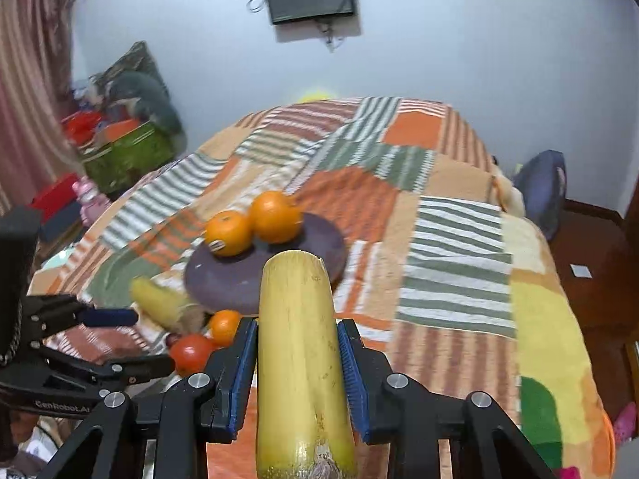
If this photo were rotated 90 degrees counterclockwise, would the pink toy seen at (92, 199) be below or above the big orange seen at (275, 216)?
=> below
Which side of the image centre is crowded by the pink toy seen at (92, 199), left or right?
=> left
